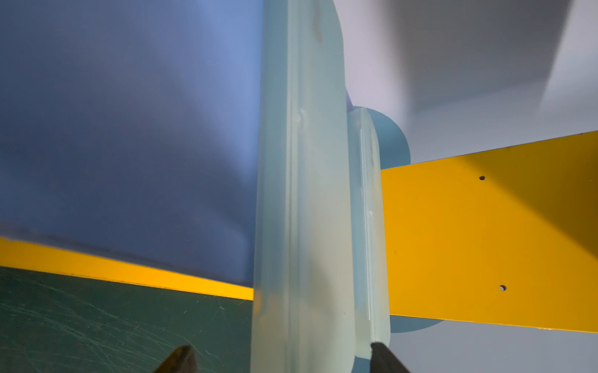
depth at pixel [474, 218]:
31.0 cm
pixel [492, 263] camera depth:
28.6 cm
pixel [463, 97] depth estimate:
37.3 cm
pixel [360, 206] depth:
20.8 cm
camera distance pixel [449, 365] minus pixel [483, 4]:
23.3 cm
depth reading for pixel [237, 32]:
9.8 cm
